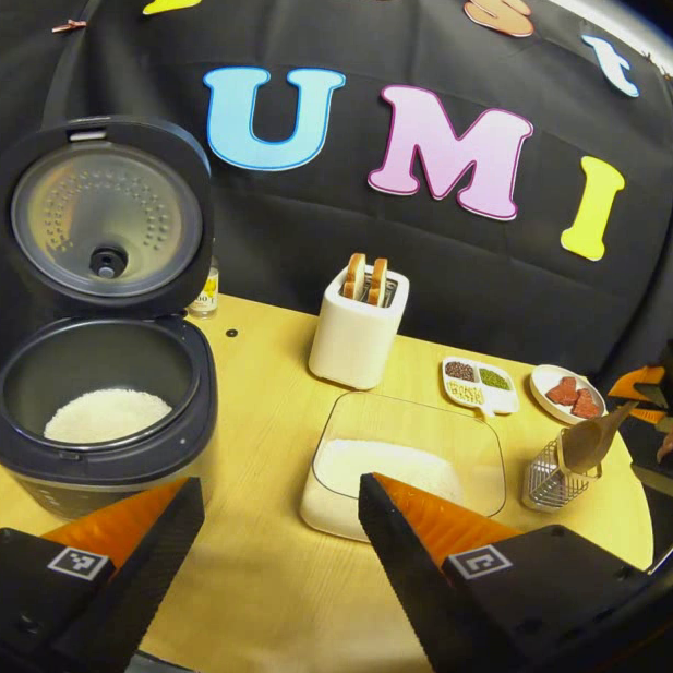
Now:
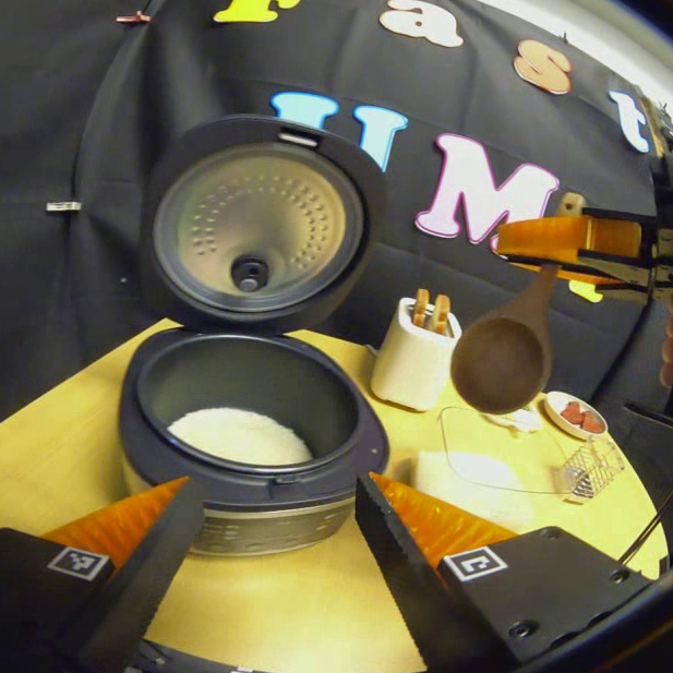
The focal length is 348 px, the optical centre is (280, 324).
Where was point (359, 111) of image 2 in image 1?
[292, 76]
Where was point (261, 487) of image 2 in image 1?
[56, 457]
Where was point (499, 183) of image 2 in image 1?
[459, 132]
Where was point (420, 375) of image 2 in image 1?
[354, 350]
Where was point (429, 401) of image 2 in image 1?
[370, 379]
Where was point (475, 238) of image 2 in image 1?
[438, 193]
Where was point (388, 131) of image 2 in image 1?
[325, 91]
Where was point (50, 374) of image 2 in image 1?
hidden
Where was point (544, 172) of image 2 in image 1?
[514, 117]
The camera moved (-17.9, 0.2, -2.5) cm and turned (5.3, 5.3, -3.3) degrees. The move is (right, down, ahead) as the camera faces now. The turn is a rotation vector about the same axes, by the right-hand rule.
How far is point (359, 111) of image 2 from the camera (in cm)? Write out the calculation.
Match in image 1: (292, 76)
Lens distortion: too large to triangulate
Depth by eye ≈ 65.5 cm
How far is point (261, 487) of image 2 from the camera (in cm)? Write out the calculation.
Match in image 1: (56, 457)
Lens distortion: too large to triangulate
Depth by eye ≈ 20.0 cm
